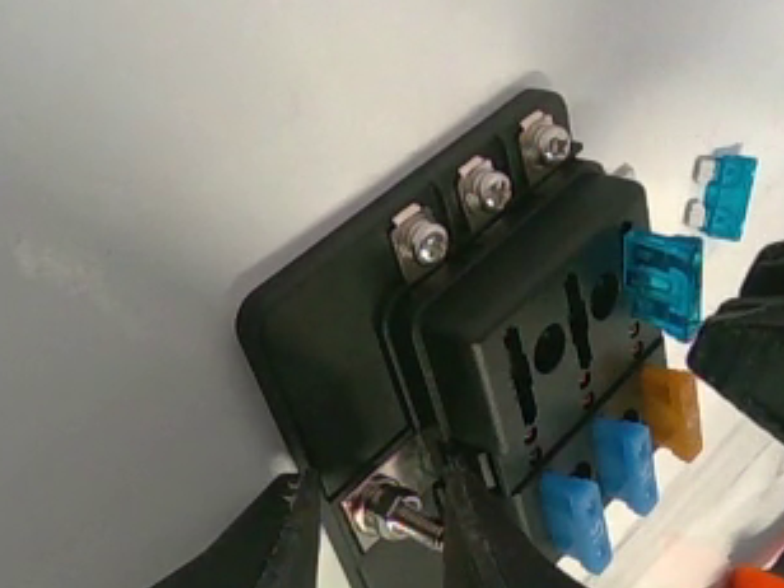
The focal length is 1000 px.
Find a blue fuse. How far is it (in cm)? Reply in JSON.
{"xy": [660, 263], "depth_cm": 15.8}
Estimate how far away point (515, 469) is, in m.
0.157
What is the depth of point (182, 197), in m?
0.125
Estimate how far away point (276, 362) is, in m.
0.138
